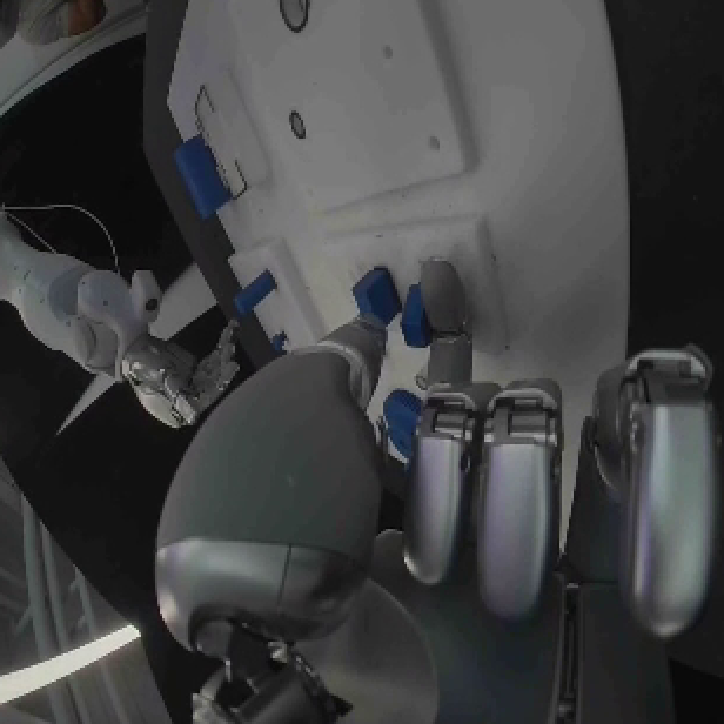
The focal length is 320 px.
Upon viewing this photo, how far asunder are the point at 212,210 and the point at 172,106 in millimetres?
142

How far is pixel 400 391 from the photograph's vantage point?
23.5 centimetres

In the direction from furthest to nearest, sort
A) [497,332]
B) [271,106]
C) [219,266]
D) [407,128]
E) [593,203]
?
[219,266]
[271,106]
[497,332]
[407,128]
[593,203]

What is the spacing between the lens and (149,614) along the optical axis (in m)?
1.264

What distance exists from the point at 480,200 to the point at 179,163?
0.273m

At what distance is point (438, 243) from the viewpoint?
0.123 meters

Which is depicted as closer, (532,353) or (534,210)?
(534,210)

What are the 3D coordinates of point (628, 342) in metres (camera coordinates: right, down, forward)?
(0.100, -0.006, 0.093)

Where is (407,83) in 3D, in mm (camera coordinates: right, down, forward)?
(14, -76, 92)

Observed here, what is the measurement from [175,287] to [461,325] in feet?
5.098

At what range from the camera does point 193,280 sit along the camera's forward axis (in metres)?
1.394

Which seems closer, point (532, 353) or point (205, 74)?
point (532, 353)

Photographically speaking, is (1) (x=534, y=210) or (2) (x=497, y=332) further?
(2) (x=497, y=332)

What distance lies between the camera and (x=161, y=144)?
0.421m

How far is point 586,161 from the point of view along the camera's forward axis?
0.071 m

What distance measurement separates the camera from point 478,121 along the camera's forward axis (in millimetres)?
90

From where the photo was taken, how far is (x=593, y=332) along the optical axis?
0.323ft

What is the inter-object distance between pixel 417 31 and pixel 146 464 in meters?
1.624

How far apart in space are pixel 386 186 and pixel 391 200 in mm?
14

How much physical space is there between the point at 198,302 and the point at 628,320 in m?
1.620

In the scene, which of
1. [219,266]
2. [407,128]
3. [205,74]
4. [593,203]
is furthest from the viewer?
[219,266]

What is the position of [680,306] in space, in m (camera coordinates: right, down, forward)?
(0.105, -0.014, 0.071)

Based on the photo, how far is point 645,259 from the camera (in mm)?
75
